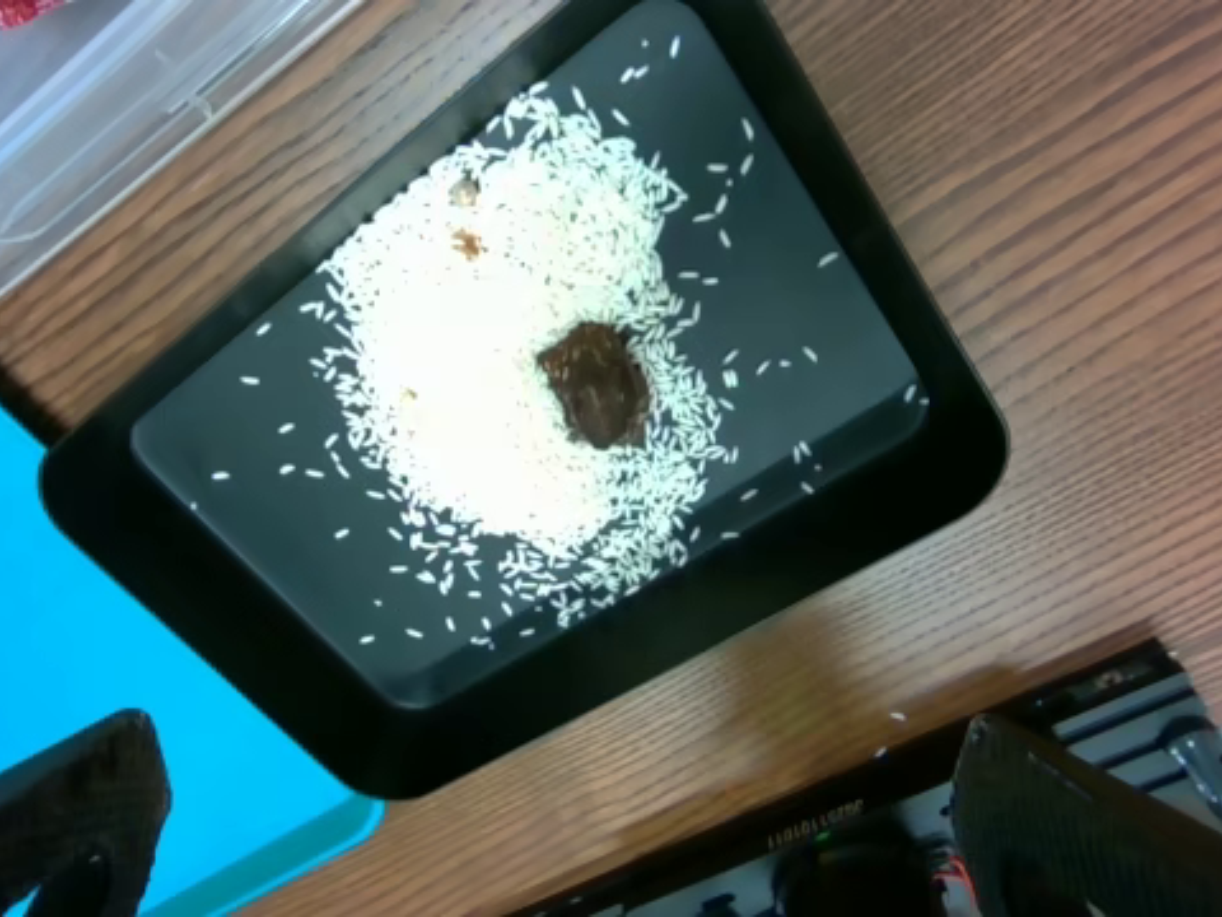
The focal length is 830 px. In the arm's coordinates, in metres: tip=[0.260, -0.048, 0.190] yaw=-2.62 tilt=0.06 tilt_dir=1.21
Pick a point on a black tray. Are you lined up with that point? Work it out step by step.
Black tray: pixel (400, 709)
Going straight down, the gripper lands at: (588, 291)
Gap right in the picture ≈ -0.077 m
Gap up in the picture ≈ -0.184 m
Picture right, in the arm's axes = (cos(yaw), sin(yaw)) = (cos(-2.62), sin(-2.62)) = (-0.867, -0.498)
Picture up, in the arm's axes = (-sin(yaw), cos(yaw)) = (0.498, -0.867)
Move = gap right × picture right + gap up × picture up = -0.077 × (-0.867, -0.498) + (-0.184) × (0.498, -0.867) = (-0.025, 0.198) m
Target = tip + move = (0.260, -0.048) + (-0.025, 0.198) = (0.235, 0.150) m
Length of the move = √((-0.025)² + 0.198²) = 0.200 m
Lined up (within 0.02 m)? 0.200 ≥ 0.02, so no
